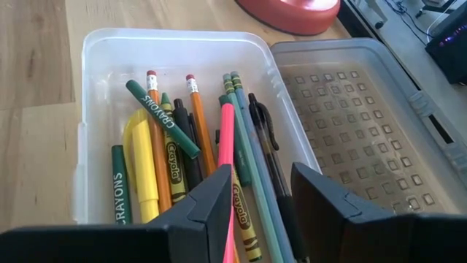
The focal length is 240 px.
Operator: What side-to-side motion aligns the claw with the pink marker at (x=226, y=139), in inches? Just the number. Positive means right.
Robot: -0.7
Operator: How far is the pink marker at (x=226, y=139) in front of your fingers, counting only the gripper's forward direction, in inches? Just the number.
Robot: 2.4
Operator: Q: in the gripper's own frame, how should the end effector translate to align with the green crayon-like pencil at (x=153, y=108), in inches? Just the number. Count right and down as positive.
Robot: [-2.7, -0.6]
Operator: The dark pen at (x=258, y=109) within 6.5 inches of the fingers' ends?
Robot: Yes
Operator: How far must you still advance to be level with the green crayon-like pencil at (x=153, y=108), in inches? Just the number.
Robot: 2.6
